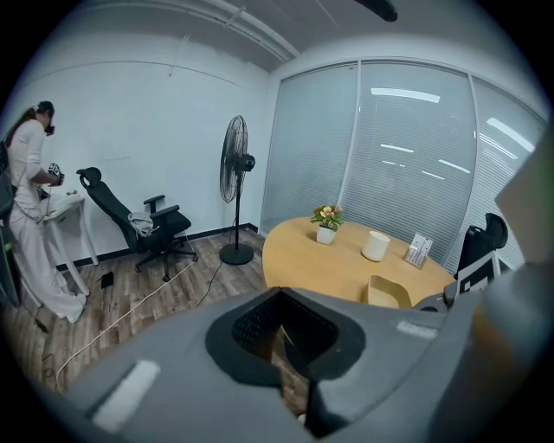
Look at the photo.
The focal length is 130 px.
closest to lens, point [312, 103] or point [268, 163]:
Point [312, 103].
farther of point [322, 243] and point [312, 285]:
Point [322, 243].
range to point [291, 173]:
143 centimeters.
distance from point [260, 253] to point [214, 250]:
56 centimeters.
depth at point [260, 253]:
156 centimeters.
